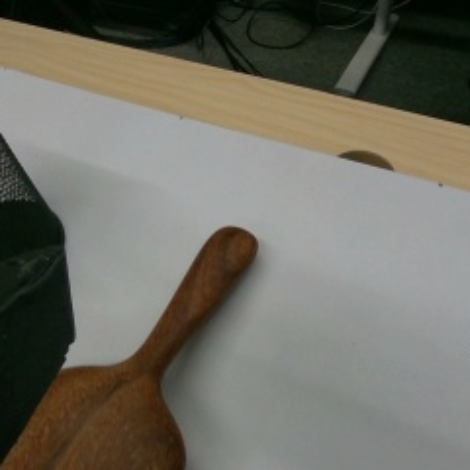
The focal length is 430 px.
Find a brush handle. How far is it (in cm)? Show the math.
Location: (224, 259)
Edge pixels: (177, 289), (210, 314)
Size in the image = √((210 - 177)² + (314 - 289)²) = 41 px
True size ≈ 2.1 cm
Depth = focal length × true size / size in the image = 430 × 2.1 / 41 = 22.0 cm
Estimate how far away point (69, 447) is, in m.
0.17
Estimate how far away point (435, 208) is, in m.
0.27
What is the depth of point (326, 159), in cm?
30.2
